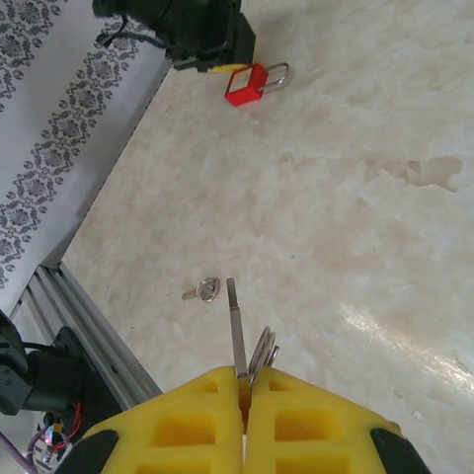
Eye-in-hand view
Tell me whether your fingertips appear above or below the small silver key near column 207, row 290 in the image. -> below
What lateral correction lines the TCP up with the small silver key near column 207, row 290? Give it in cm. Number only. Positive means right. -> -3
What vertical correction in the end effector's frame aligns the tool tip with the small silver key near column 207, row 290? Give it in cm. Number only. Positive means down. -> 14
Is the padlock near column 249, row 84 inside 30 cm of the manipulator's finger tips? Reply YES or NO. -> NO
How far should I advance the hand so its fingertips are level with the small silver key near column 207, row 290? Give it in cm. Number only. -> 26
